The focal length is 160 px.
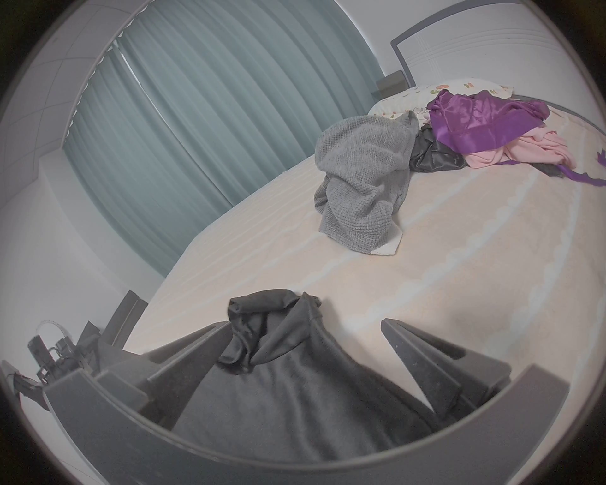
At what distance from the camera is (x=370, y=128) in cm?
20.3

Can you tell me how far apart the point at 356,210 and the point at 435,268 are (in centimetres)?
9.2

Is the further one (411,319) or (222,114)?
(222,114)

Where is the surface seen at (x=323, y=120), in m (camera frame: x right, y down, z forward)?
(0.158, -0.949, 1.080)

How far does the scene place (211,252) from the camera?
21.25 inches

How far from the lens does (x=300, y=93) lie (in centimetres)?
95.4

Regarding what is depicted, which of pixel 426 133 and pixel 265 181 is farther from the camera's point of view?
pixel 265 181

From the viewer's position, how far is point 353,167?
0.175 m

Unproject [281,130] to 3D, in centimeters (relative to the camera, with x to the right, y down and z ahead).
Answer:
(-16.6, -86.5, 110.6)

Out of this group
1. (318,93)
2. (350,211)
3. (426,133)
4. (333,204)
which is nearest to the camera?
(350,211)

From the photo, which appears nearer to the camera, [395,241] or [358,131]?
[395,241]

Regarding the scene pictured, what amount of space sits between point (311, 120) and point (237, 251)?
1.201 meters

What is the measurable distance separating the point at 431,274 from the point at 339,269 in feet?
0.317

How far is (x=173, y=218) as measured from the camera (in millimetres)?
1454

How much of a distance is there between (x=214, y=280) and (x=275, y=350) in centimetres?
28.3

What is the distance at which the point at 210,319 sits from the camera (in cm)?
24.6

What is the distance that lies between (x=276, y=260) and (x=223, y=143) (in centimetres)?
132.3

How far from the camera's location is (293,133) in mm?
1124

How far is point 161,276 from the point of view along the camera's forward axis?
5.999ft

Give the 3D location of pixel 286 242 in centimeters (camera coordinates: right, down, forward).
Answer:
(-3.0, 0.1, 29.4)

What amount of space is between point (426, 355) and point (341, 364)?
0.073m

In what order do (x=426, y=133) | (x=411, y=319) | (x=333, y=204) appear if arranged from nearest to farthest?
(x=411, y=319) → (x=333, y=204) → (x=426, y=133)

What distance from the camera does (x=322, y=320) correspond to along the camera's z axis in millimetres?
146
